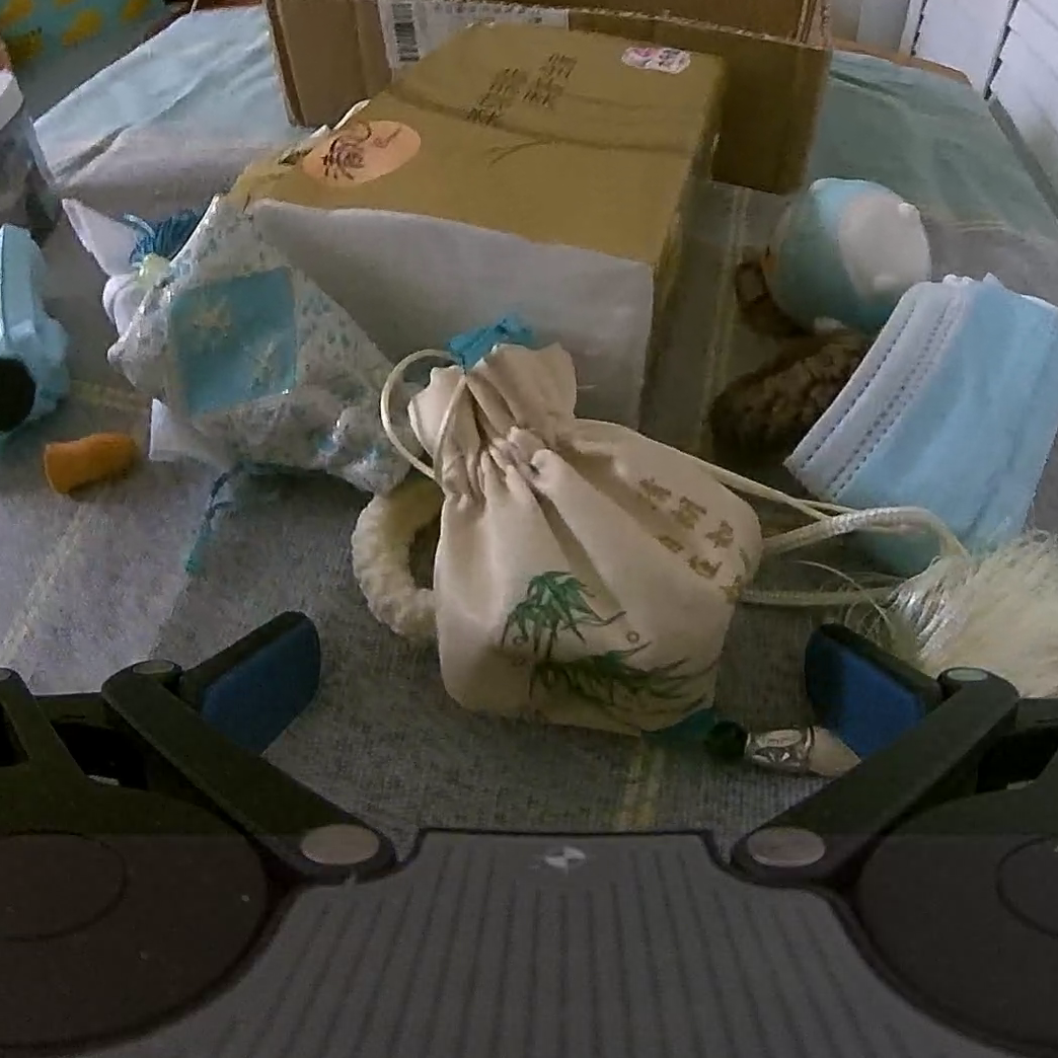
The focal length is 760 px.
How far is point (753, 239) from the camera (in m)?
0.25
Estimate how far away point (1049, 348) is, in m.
0.16
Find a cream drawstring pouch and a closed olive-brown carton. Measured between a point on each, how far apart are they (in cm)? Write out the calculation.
Cream drawstring pouch: at (592, 558), depth: about 12.6 cm
Closed olive-brown carton: at (521, 163), depth: about 16.6 cm
Offset across the image: about 8.5 cm
Depth offset = 16.6 - 12.6 = 4.0 cm
Straight-line distance = sqrt(offset across the image^2 + depth offset^2) = sqrt(8.5^2 + 4.0^2) = 9.4 cm
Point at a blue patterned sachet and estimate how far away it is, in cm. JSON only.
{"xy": [257, 366], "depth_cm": 15.8}
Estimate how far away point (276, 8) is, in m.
0.26
